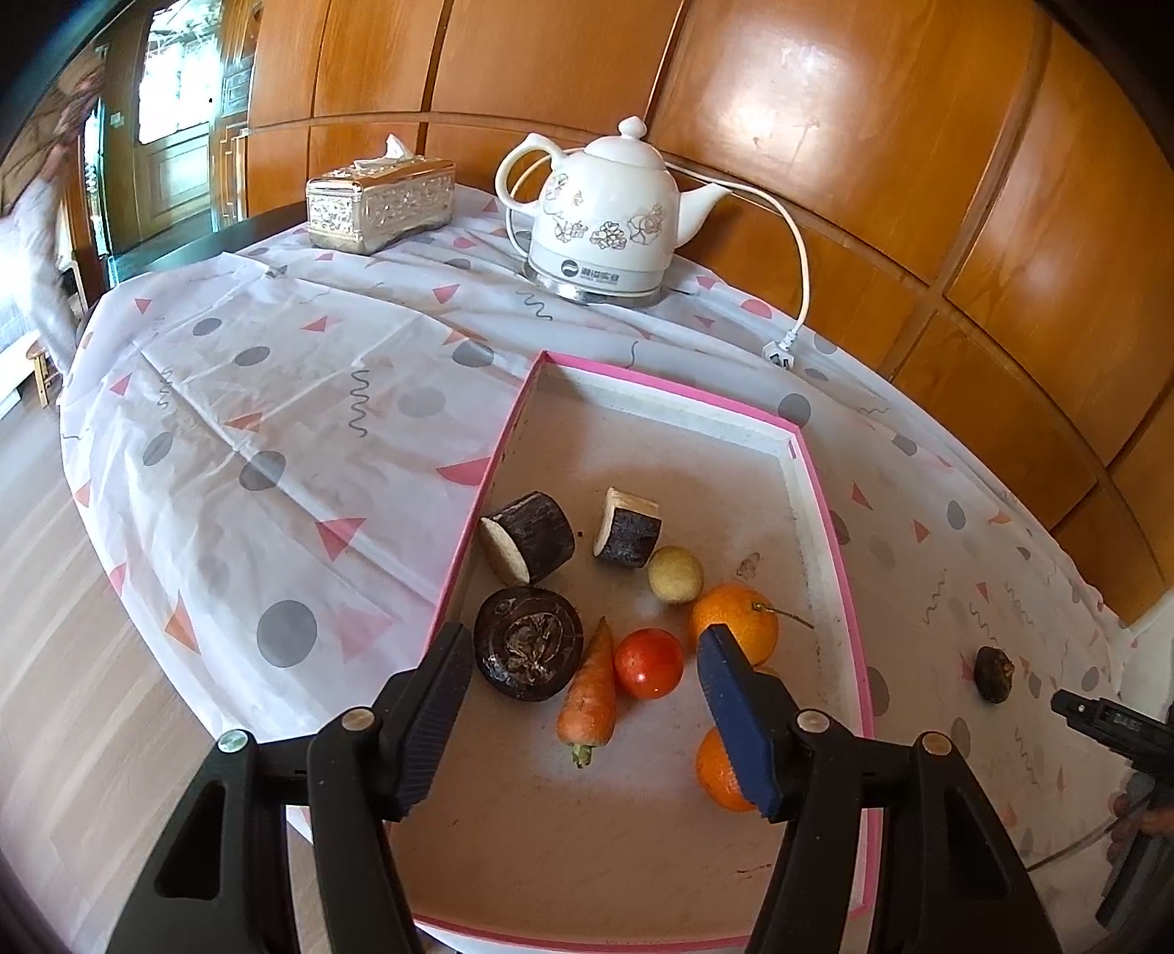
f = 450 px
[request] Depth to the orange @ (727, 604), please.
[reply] 17.9 centimetres
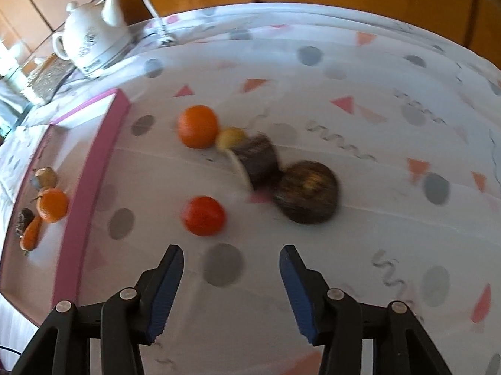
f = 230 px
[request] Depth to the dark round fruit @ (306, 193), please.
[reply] 14.0 centimetres
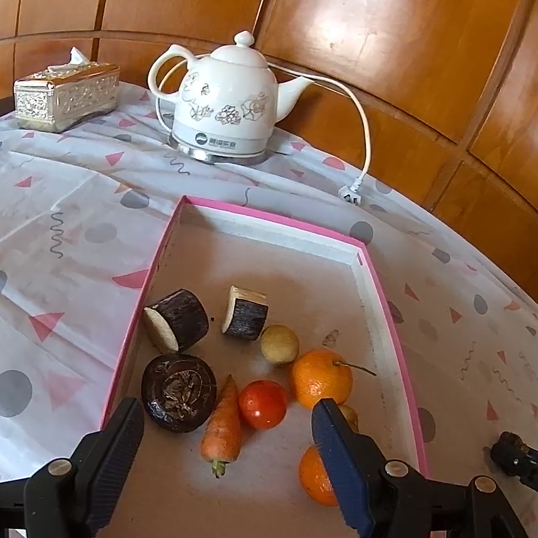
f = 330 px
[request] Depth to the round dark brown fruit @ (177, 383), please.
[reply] 16.9 centimetres
